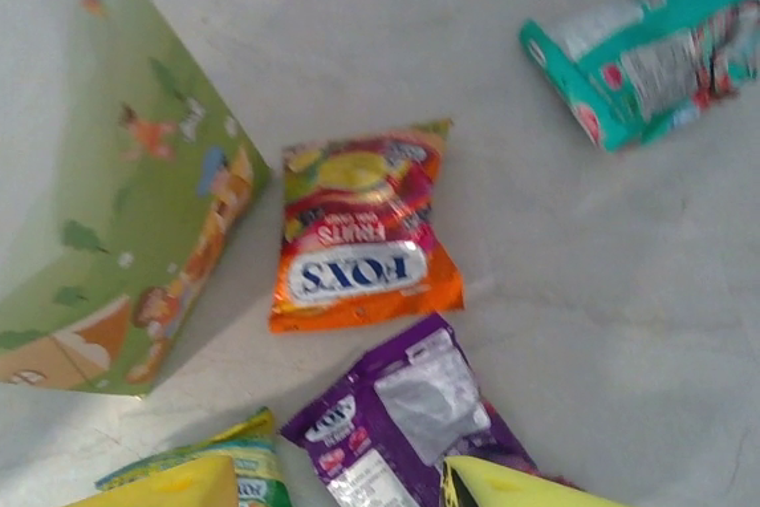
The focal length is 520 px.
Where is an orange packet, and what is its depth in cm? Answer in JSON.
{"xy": [364, 259], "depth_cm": 35.3}
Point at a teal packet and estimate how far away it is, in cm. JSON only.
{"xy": [637, 65], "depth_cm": 35.2}
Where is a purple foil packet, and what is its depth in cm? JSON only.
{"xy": [407, 410], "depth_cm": 32.2}
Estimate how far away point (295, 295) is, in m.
0.363
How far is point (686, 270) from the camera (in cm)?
35.0
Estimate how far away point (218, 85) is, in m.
0.459
